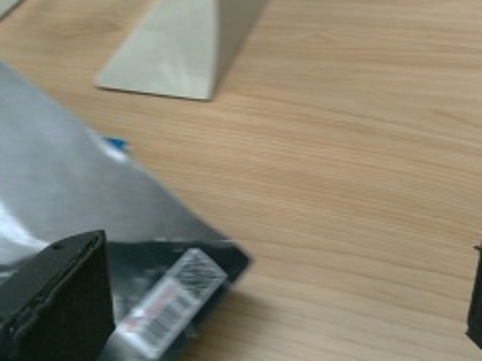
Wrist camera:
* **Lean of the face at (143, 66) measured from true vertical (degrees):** 90
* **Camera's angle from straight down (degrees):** 41
